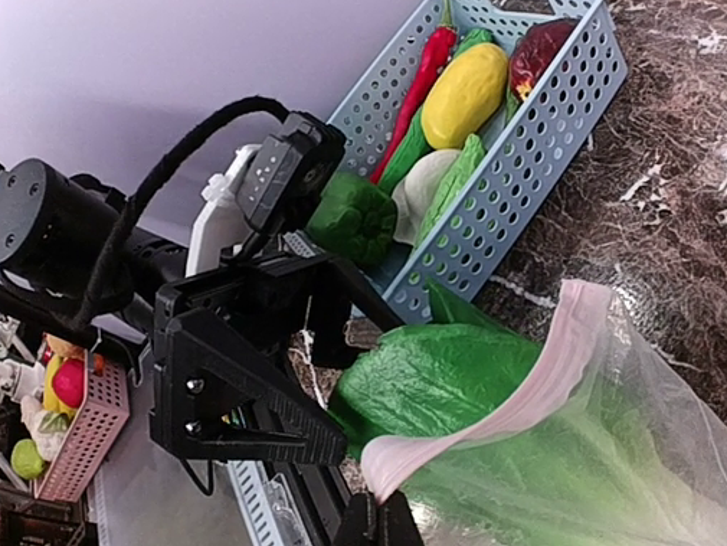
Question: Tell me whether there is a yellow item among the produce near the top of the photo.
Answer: Yes, there is a yellow oval item among the produce there.

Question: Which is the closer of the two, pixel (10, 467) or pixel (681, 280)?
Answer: Pixel (681, 280).

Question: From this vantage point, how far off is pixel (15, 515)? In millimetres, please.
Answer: 1981 mm.

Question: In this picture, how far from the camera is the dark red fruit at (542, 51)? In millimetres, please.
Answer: 312 mm.

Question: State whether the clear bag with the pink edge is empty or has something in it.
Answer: The bag has something in it, as a leafy green item is partly inside.

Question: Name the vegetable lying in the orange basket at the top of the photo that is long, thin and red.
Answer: The basket at the top is blue rather than orange, and the long, thin red item in it is a chilli pepper.

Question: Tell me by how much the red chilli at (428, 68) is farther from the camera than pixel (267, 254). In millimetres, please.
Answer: 183 mm.

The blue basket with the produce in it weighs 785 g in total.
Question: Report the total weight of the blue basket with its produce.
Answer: The blue basket with its produce weighs 785 g in total.

